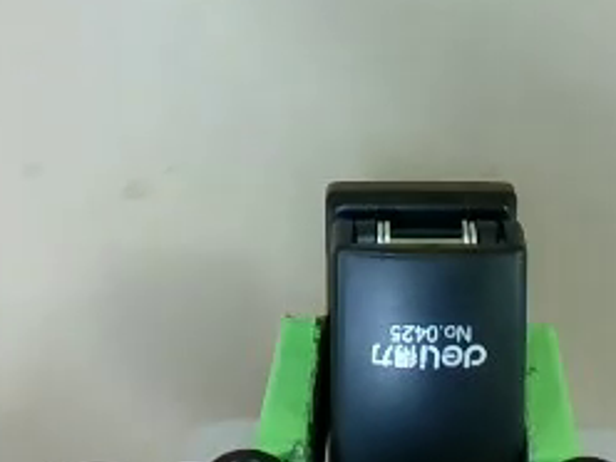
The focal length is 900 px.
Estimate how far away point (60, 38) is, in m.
0.21
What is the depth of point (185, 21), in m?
0.21
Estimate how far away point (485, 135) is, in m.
0.22
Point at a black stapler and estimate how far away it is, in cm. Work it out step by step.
Pixel: (425, 445)
Edge pixels: (326, 425), (525, 425)
Apparent size = 525 - 326 = 199 px
True size ~ 2.7 cm
Distance from the camera = focal length * true size / apparent size = 900 * 2.7 / 199 = 12.2 cm
